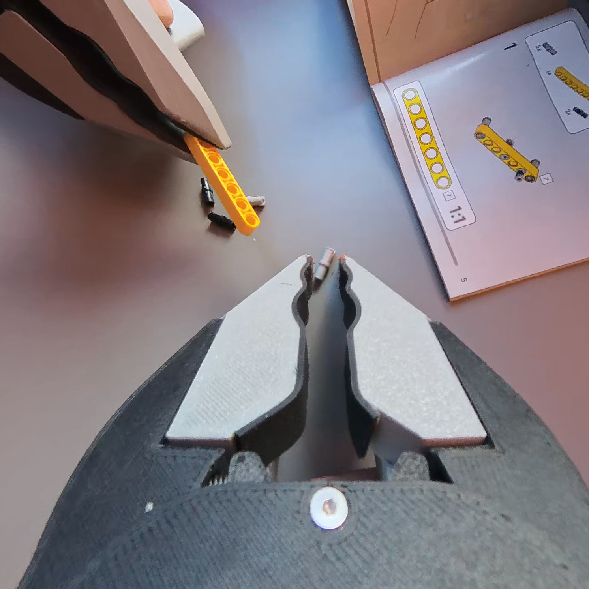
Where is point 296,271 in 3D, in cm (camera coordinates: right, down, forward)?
(0.1, -0.9, 12.0)

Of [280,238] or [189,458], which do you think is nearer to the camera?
[189,458]

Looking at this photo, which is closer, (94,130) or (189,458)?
(189,458)

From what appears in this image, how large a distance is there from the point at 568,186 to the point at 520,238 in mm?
31

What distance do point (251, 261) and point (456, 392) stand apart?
122 mm

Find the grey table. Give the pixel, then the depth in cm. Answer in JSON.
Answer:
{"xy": [92, 341], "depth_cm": 18.7}

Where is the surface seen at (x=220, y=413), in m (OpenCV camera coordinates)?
(-0.015, 0.025, 0.071)

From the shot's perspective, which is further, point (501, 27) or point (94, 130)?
point (94, 130)

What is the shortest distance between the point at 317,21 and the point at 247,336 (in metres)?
0.20

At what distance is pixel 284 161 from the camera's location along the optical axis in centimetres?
17.5

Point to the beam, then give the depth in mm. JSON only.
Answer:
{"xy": [227, 185], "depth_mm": 142}

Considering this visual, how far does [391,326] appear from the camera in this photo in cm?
9.1

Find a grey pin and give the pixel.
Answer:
[256, 201]

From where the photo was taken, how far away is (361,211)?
15.6cm

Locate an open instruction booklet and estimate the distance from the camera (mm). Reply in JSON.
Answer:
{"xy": [523, 156], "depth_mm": 134}

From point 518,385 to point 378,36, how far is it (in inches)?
6.84

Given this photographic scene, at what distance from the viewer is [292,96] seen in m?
0.18

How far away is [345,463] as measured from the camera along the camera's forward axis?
0.14 m

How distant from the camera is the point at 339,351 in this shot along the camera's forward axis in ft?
0.48

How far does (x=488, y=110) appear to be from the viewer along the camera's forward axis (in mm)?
142

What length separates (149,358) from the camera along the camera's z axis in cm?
17.5
